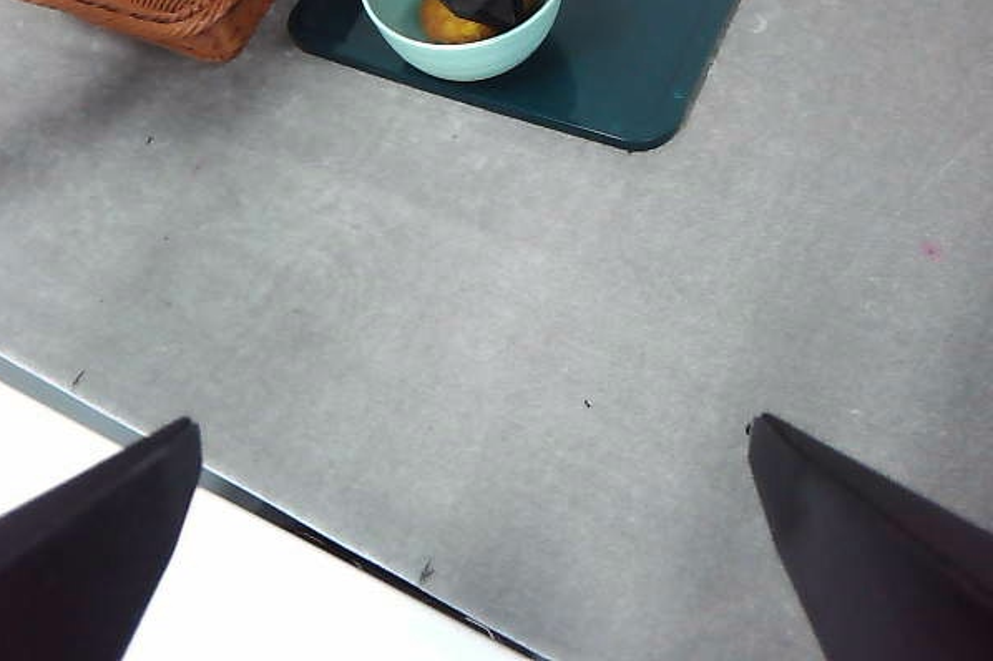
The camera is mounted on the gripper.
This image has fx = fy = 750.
How much up-down offset separates the bowl at pixel (x=389, y=22) from the TCP's approach line in the tool frame?
A) 43 mm down B) 43 mm up
Answer: B
Is the bowl at pixel (x=389, y=22) right of the gripper or left of it?
A) right B) left
Answer: B
What direction, left or right, puts the gripper in line with the fruit at pixel (x=449, y=22)?
A) left B) right
Answer: A
wrist view, how much up or down to line the jaws with the fruit at pixel (x=449, y=22)?
A) 43 mm up B) 43 mm down
Answer: A
How far must the jaws travel forward to reach the level of the bowl at pixel (x=389, y=22)?
A) 585 mm B) 215 mm C) 966 mm D) 354 mm
Answer: D
